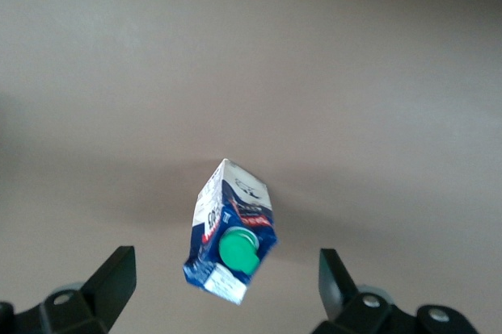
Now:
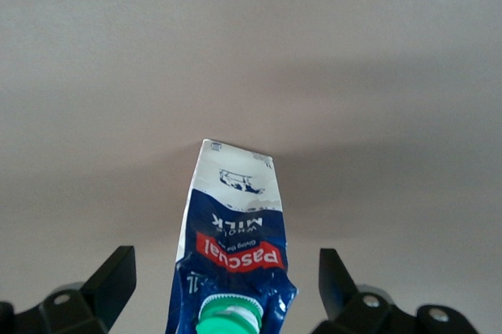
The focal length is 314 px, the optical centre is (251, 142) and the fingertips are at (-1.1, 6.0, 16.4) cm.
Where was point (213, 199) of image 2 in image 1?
[232, 189]
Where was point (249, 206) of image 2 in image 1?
[252, 202]
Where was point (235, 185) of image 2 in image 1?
[243, 190]
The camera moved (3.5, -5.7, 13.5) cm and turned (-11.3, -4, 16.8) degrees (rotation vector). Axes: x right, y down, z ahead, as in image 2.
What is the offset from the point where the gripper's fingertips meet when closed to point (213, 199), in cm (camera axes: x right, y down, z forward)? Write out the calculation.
Same point in image 1: (232, 189)
Lens distortion: small
With the camera's turn undone = (232, 189) rotated by (11.3, 4, -16.8) degrees = (259, 128)
Disparity in y = 128 - 199 = -71 px
Pixels from centre = 128 - 142 = -14 px
Depth = (focal length · move down - pixels from centre · move ahead) / disparity = (314 · (-5.7) - (-14) · 13.5) / (-71) = (-1789.8 - (-189)) / (-71) = -1600.8 / (-71) = 22.5 cm
Right of the camera = (x - centre x) · depth / focal length = (213 - 251) · 22.5 / 314 = -2.7 cm
Down from the camera = (y - centre y) · depth / focal length = (199 - 142) · 22.5 / 314 = 4.1 cm
Offset = (right, down, depth) - fingertips = (-2.7, 4.1, 22.5) - (-1.1, 6.0, 16.4) = (-1.6, -1.9, 6.1) cm
Would closing now pinch that exact spot? no
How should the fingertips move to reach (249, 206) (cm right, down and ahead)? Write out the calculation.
Same point in image 1: (252, 202)
Lens distortion: small
With the camera's turn undone = (252, 202) rotated by (11.3, 4, -16.8) degrees = (282, 134)
Disparity in y = 134 - 206 = -72 px
Pixels from centre = 134 - 142 = -8 px
Depth = (focal length · move down - pixels from centre · move ahead) / disparity = (314 · (-5.7) - (-8) · 13.5) / (-72) = (-1789.8 - (-108)) / (-72) = -1681.8 / (-72) = 23.4 cm
Right of the camera = (x - centre x) · depth / focal length = (249 - 251) · 23.4 / 314 = -0.1 cm
Down from the camera = (y - centre y) · depth / focal length = (206 - 142) · 23.4 / 314 = 4.8 cm
Offset = (right, down, depth) - fingertips = (-0.1, 4.8, 23.4) - (-1.1, 6.0, 16.4) = (1.0, -1.2, 7.0) cm
Would closing now pinch that exact spot? no
